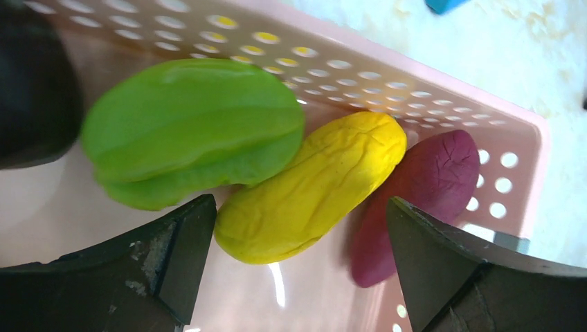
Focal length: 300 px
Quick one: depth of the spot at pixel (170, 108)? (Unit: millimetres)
Around 111 mm
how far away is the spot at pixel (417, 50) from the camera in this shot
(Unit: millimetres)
Around 219 mm
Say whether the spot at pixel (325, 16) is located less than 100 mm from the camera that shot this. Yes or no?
No
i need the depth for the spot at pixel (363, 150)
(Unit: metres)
Around 0.147 m
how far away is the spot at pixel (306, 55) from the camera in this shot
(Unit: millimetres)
Around 112 mm
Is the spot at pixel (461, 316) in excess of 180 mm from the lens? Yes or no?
No
